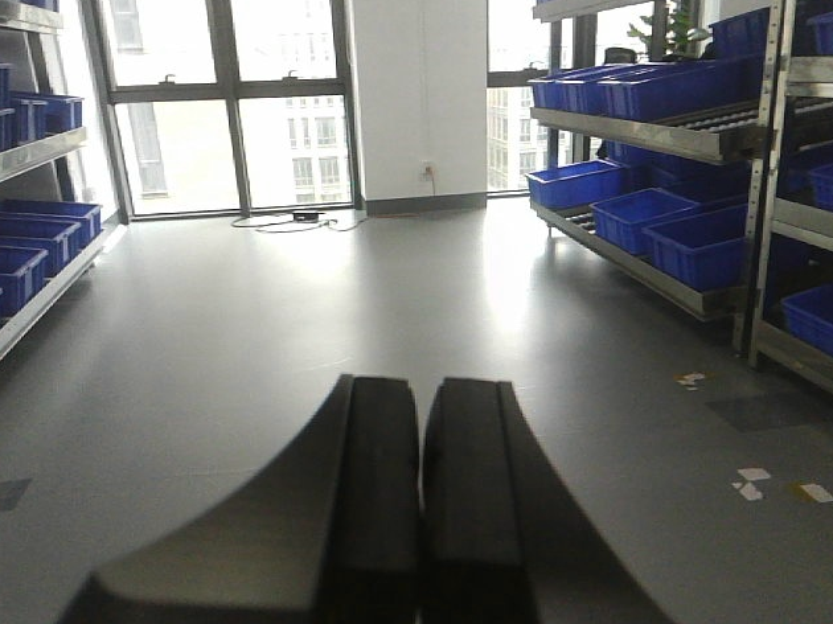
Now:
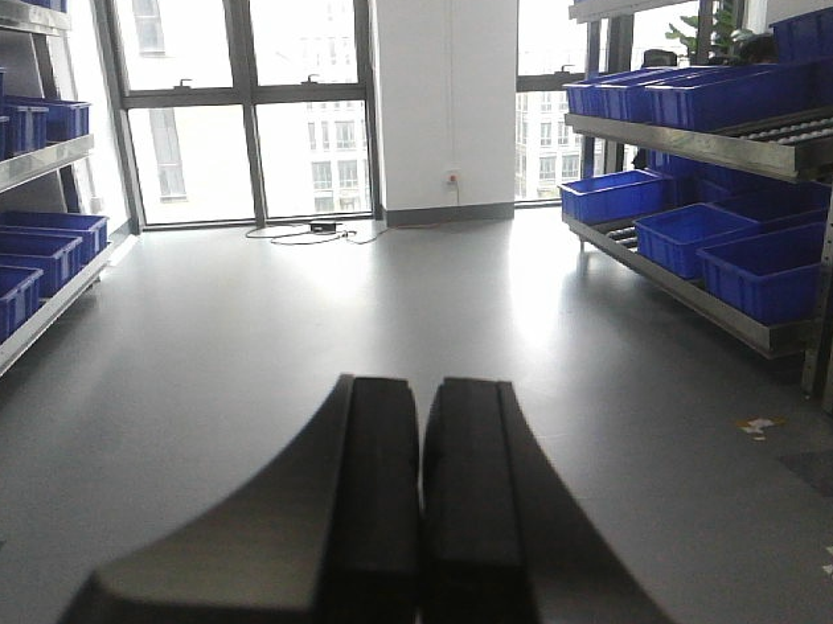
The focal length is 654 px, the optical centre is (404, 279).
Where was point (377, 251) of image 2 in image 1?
[358, 238]
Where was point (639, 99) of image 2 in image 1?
[593, 93]
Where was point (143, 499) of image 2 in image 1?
[150, 447]
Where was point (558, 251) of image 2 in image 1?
[528, 237]
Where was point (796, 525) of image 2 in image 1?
[716, 454]
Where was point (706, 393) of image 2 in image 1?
[649, 353]
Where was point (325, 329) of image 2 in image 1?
[310, 306]
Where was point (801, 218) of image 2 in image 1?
[738, 200]
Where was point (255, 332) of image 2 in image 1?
[244, 310]
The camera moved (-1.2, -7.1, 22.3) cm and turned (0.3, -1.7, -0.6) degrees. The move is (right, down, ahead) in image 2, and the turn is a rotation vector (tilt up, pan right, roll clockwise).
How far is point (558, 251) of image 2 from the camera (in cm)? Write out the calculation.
Same point in image 1: (528, 237)
Lens distortion: small
Corrected for the turn = (528, 237) rotated by (-0.3, 1.7, 0.6) degrees = (549, 242)
Shift in x = 549 - 558 = -9 px, too small to triangulate
Depth: about 337.0 cm
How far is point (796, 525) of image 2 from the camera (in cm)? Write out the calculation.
Same point in image 1: (716, 454)
Lens distortion: small
Corrected for the turn = (716, 454) rotated by (-0.3, 1.7, 0.6) degrees = (739, 464)
Shift in y = 464 - 525 = -61 px
Pixels from centre = 464 - 279 = 185 px
Depth = (focal length * move down - pixels from centre * move ahead) / shift = (654 * (-7.1) - 185 * 22.3) / (-61) = (-4643.4 - 4125.5) / (-61) = -8768.9 / (-61) = 143.8 cm
